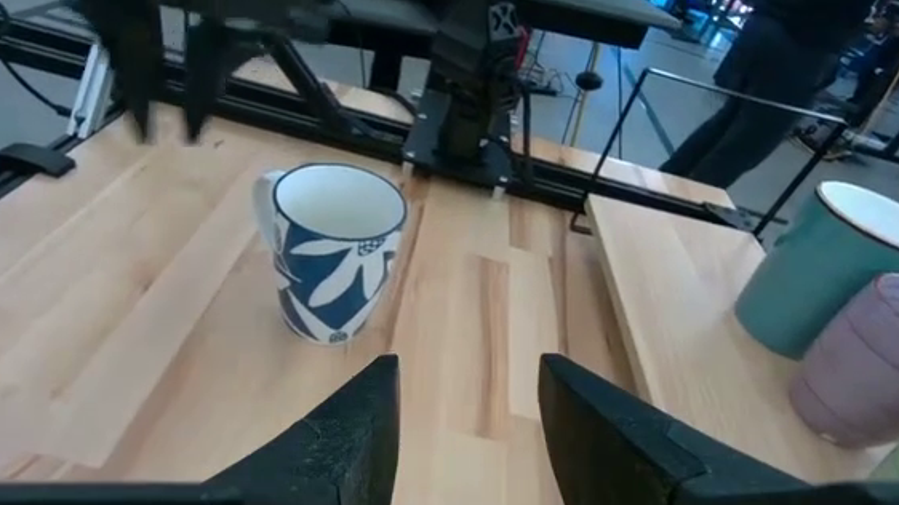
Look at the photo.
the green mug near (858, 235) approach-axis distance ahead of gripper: 247 millimetres
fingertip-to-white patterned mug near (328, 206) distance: 277 millimetres
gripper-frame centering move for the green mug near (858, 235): right 286 millimetres and down 37 millimetres
